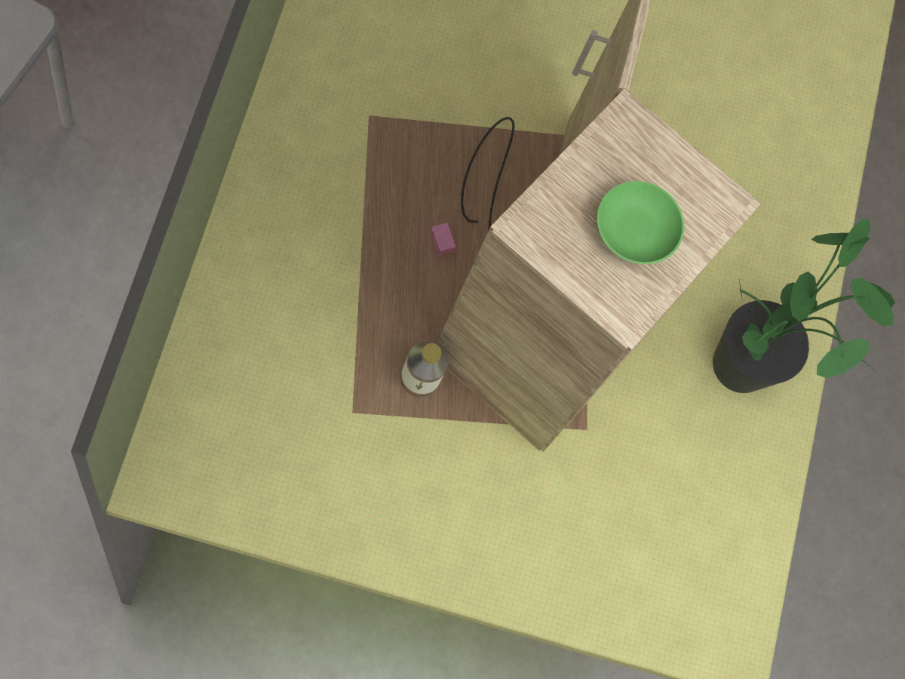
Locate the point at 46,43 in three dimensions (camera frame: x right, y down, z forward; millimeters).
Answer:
(-824, -600, 3083)

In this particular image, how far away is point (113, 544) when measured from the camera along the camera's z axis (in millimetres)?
2570

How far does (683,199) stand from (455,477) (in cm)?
64.8

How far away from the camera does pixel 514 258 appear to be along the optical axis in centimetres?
200.6

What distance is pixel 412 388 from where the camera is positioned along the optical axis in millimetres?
2450

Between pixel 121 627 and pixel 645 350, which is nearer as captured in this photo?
pixel 645 350

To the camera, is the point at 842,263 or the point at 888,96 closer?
the point at 842,263

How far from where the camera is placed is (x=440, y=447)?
245.8cm

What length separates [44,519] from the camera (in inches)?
127.28

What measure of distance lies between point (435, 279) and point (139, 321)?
0.612m

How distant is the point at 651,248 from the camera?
79.35 inches

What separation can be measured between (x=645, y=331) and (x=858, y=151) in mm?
969

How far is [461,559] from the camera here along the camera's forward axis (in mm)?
2406

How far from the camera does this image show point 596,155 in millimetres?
2052

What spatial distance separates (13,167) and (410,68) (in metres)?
1.230

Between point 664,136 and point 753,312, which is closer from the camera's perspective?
point 664,136

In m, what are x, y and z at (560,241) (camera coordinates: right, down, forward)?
(0.143, -0.129, 2.004)

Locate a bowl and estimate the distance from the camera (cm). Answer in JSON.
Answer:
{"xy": [640, 222], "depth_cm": 202.6}
